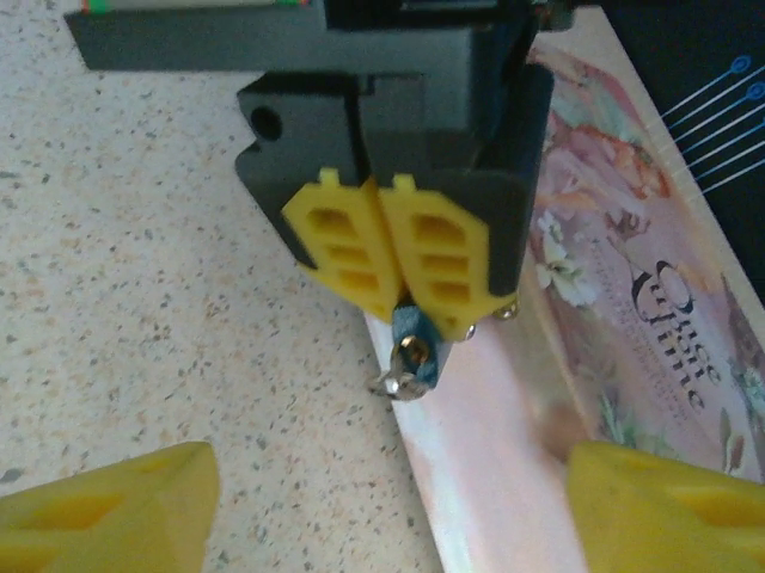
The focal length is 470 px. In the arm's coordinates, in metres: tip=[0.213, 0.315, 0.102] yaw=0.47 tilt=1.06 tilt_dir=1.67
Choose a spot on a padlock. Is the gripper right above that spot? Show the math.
Padlock: at (412, 345)
Where the gripper would land: (246, 496)
Gap right in the picture ≈ 0.009 m
Gap up in the picture ≈ 0.028 m
Picture right, in the arm's axes = (cos(yaw), sin(yaw)) = (cos(0.47), sin(0.47)) = (0.892, 0.453)
Picture up, in the arm's axes = (-sin(yaw), cos(yaw)) = (-0.453, 0.892)
Move = gap right · picture right + gap up · picture up = 0.009 · (0.892, 0.453) + 0.028 · (-0.453, 0.892) = (-0.005, 0.029) m
Target = tip + move = (0.213, 0.315) + (-0.005, 0.029) = (0.208, 0.344) m
Distance to move = √((-0.005)² + 0.029²) = 0.029 m
Lined up (within 0.02 m)? 0.029 ≥ 0.02, so no
